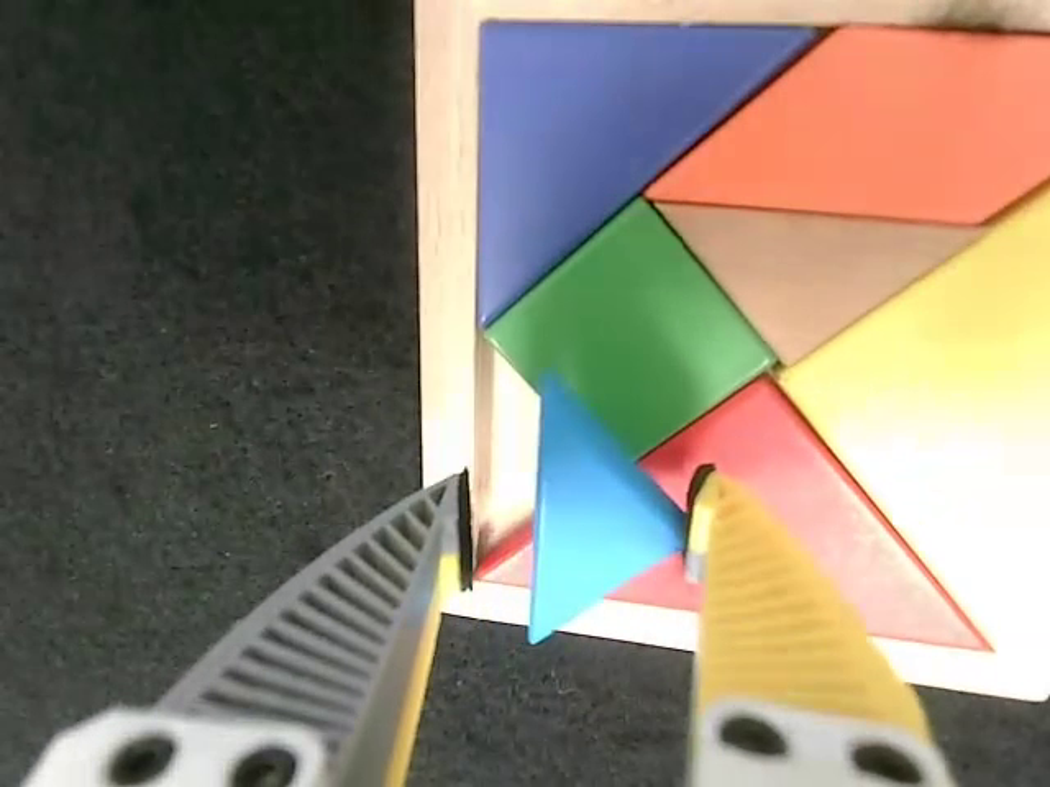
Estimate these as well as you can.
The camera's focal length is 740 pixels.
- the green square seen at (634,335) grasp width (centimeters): 3
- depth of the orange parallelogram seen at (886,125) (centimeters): 11
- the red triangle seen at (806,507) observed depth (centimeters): 14
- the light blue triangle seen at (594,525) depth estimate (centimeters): 12
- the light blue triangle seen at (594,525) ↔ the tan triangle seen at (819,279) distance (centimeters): 5
